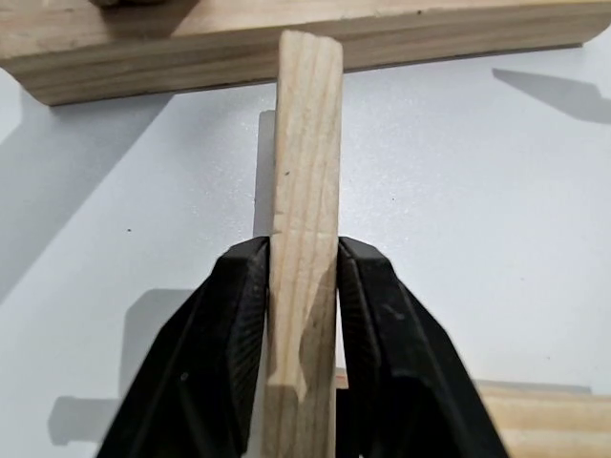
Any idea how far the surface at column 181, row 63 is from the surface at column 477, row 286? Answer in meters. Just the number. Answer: 0.146
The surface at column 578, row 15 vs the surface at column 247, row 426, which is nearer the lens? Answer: surface at column 247, row 426
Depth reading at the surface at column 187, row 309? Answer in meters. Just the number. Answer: 0.065
